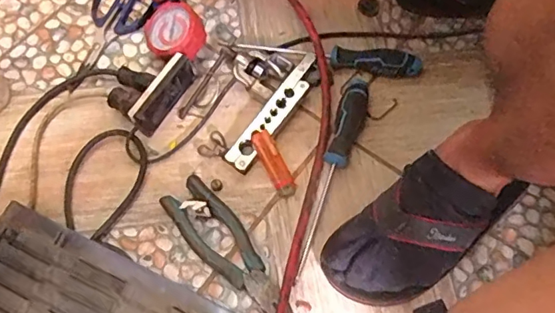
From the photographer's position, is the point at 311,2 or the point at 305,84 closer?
the point at 305,84

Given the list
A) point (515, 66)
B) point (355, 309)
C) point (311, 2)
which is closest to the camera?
point (515, 66)

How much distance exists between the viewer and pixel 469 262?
1.846 ft

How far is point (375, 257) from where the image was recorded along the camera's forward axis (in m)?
0.520

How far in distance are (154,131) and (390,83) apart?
0.985ft

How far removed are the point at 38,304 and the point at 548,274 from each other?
17.63 inches

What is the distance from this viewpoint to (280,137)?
0.626 m

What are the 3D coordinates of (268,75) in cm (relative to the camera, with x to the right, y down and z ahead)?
(-1.1, -10.1, 64.0)

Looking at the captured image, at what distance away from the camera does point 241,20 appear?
2.291ft

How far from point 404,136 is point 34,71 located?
46.9 centimetres

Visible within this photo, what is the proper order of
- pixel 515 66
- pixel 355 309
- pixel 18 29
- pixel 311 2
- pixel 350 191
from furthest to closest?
1. pixel 311 2
2. pixel 18 29
3. pixel 350 191
4. pixel 355 309
5. pixel 515 66

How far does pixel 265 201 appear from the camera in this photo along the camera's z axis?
0.594m

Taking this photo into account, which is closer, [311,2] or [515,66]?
[515,66]

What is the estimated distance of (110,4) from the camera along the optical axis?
0.699 meters

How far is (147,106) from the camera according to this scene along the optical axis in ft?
1.937

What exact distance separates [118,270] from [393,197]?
0.292 metres

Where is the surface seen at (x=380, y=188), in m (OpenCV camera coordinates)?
(0.120, 0.038, 0.601)

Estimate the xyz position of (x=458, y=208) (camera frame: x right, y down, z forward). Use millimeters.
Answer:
(184, 53, 523)

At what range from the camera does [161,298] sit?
1.697ft

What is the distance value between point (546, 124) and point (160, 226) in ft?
1.377

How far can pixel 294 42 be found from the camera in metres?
0.676

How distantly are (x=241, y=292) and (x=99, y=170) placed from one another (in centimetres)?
21.9

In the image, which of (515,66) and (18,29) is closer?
(515,66)
